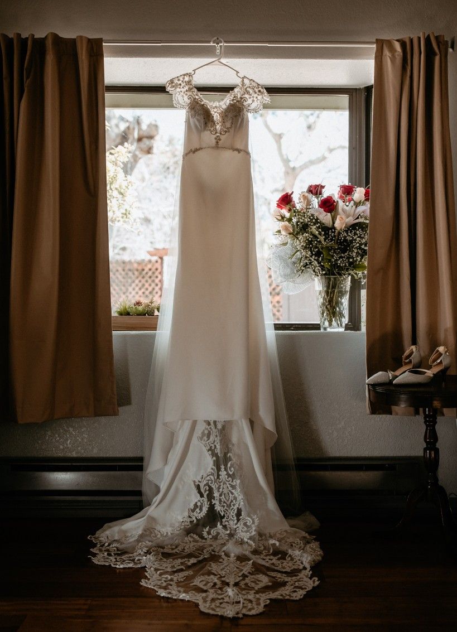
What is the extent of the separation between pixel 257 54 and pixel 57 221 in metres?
1.27

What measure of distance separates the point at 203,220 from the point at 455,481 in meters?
1.72

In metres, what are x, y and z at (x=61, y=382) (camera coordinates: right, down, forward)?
(-0.77, 0.31, 2.39)

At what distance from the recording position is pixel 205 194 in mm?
2189

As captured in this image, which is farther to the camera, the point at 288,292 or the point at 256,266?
the point at 288,292

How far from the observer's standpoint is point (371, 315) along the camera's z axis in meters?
2.37

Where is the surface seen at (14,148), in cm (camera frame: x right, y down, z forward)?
(-99, -78, 239)

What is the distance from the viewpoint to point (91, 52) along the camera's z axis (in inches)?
94.5

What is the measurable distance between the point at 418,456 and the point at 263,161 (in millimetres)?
1811

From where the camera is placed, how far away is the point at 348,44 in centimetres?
248

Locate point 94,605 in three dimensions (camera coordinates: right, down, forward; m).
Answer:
(-0.44, 0.95, 1.70)

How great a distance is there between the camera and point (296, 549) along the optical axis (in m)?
2.00

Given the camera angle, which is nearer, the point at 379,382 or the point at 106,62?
the point at 379,382

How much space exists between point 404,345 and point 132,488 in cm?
145

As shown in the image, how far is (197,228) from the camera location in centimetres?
218

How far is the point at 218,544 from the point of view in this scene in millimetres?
2049

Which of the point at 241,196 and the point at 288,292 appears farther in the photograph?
the point at 288,292

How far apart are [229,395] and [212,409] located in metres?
0.09

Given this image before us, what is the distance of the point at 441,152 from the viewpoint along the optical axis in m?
2.33

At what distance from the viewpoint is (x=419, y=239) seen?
7.67 feet

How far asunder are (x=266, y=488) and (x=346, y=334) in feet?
2.79
